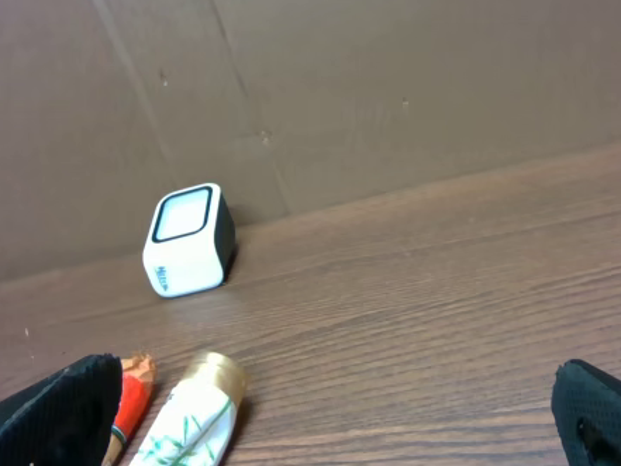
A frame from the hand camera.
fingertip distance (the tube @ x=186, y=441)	23.5 cm
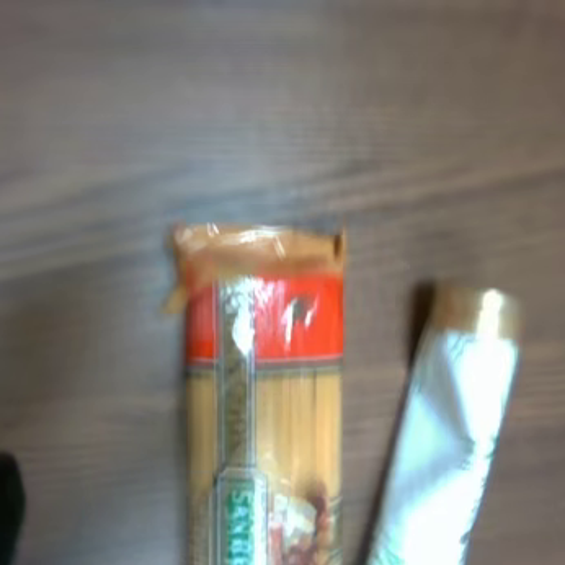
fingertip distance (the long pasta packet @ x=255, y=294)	17.1 cm
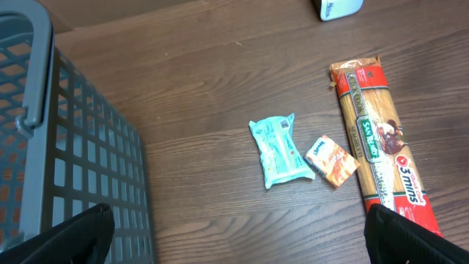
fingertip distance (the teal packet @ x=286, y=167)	30.8 cm
